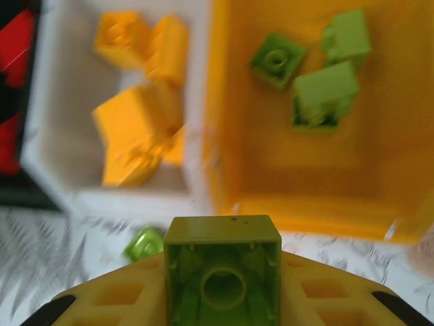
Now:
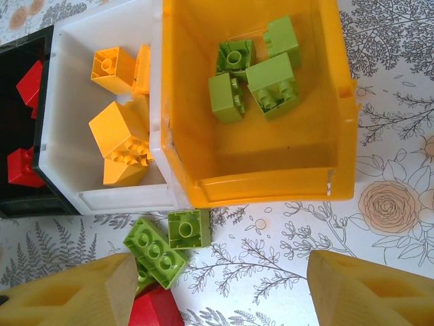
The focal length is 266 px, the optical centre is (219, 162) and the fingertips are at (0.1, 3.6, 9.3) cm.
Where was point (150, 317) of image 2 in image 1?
out of view
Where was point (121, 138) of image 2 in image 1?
[138, 136]
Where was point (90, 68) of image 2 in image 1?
[92, 33]
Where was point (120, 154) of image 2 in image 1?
[134, 155]
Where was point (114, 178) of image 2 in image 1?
[118, 180]
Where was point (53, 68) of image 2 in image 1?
[49, 27]
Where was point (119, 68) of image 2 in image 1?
[135, 41]
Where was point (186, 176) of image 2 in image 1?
[224, 197]
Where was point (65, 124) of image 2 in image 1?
[60, 105]
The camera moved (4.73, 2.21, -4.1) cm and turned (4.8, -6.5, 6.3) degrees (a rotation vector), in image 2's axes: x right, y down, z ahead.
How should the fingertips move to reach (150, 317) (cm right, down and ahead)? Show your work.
Match in image 1: out of view, so can't triangulate
Estimated depth ≈ 21.2 cm
Right of the camera ≈ -5.6 cm
Down from the camera ≈ 12.5 cm
From the fingertips = (right, down, depth) − fingertips = (-5.6, 12.5, 21.2) − (0.1, 3.6, 9.3) = (-5.7, 8.9, 11.9) cm
Is that point where the fingertips would close? no
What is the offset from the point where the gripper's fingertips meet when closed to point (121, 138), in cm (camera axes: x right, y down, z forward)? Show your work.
Match in image 1: (138, 136)
Lens distortion: small
Corrected for the turn = (138, 136) rotated by (-4.8, 6.5, -6.3) degrees = (169, 166)
Parallax in x = 169 − 121 = 48 px
Pixels from centre = 169 − 219 = -50 px
Depth = (focal length × move right − pixels from centre × move ahead) / parallax = (266 × 4.73 − (-50) × (-4.1)) / 48 = (1258.18 − 205) / 48 = 1053.18 / 48 = 21.9 cm
Right of the camera = (x − centre x) × depth / focal length = (121 − 219) × 21.9 / 266 = -8.1 cm
Down from the camera = (y − centre y) × depth / focal length = (138 − 162) × 21.9 / 266 = -2.0 cm
From the fingertips = (right, down, depth) − fingertips = (-8.1, -2.0, 21.9) − (0.1, 3.6, 9.3) = (-8.2, -5.6, 12.6) cm
Is that point where the fingertips would close? no
